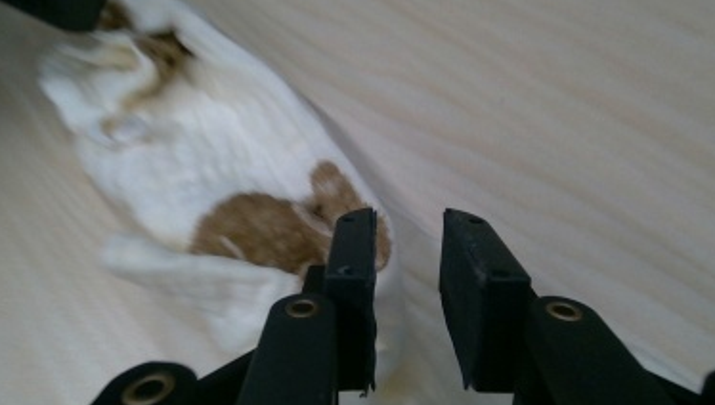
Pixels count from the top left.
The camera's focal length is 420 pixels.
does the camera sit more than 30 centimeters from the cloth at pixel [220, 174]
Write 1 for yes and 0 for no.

0

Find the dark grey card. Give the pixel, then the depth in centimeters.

not visible

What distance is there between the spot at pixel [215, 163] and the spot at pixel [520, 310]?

13.0 centimeters

